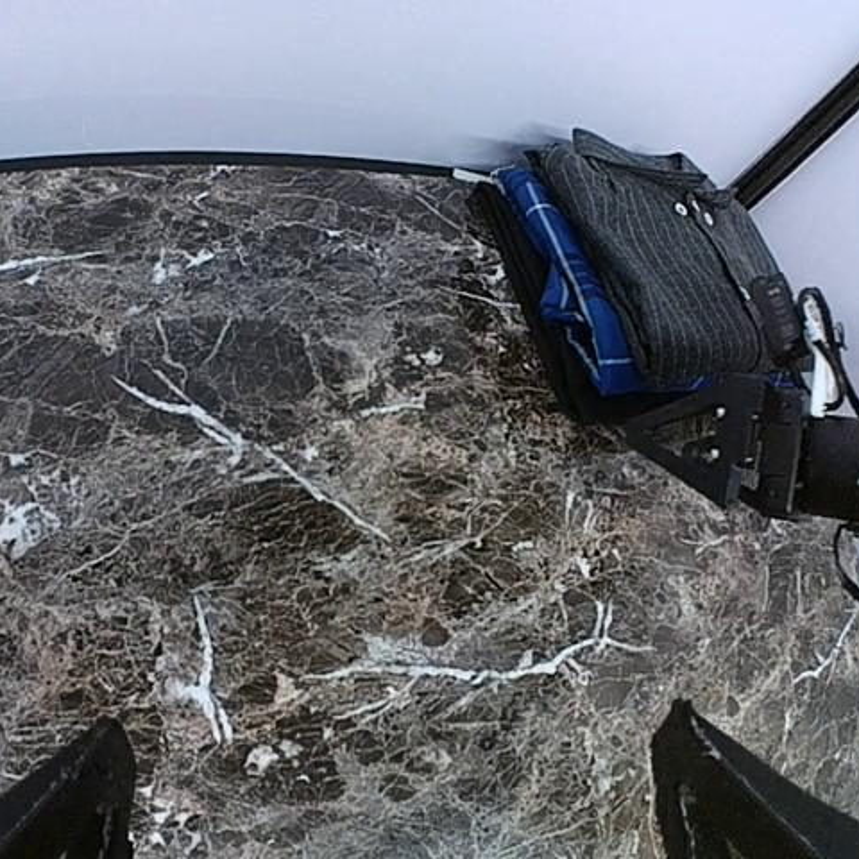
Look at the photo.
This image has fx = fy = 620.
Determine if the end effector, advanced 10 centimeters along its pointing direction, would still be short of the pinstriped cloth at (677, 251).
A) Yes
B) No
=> A) Yes
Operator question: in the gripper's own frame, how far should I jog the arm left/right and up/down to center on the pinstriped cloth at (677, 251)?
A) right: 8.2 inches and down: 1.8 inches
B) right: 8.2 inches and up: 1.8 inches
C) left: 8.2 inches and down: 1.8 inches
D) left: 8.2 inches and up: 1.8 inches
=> B) right: 8.2 inches and up: 1.8 inches
